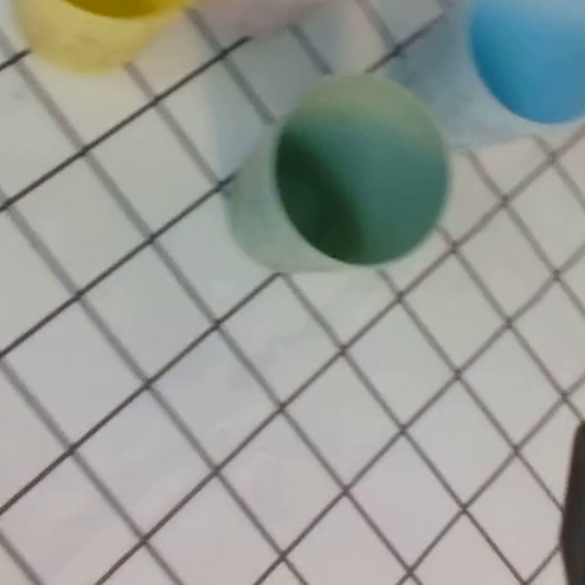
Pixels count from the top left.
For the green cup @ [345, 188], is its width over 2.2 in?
Yes
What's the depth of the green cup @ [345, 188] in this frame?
41.4 cm
